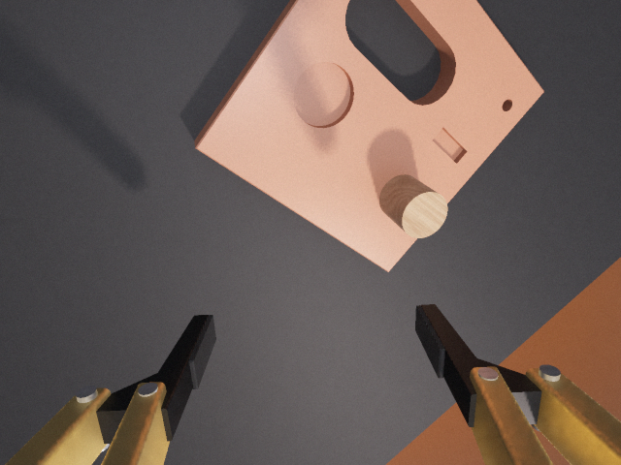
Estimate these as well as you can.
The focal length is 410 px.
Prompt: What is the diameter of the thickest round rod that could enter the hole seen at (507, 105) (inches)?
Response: approx. 0.2 inches

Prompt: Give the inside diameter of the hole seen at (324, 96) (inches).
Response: approx. 0.9 inches

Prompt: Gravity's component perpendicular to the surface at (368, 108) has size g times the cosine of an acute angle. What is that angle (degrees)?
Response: approx. 0°

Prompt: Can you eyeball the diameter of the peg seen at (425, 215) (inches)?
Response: approx. 0.8 inches

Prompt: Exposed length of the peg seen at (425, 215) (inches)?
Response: approx. 0.8 inches

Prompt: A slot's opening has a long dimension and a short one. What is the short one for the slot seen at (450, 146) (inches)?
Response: approx. 0.3 inches

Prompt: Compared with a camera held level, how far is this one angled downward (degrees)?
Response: approx. 59°

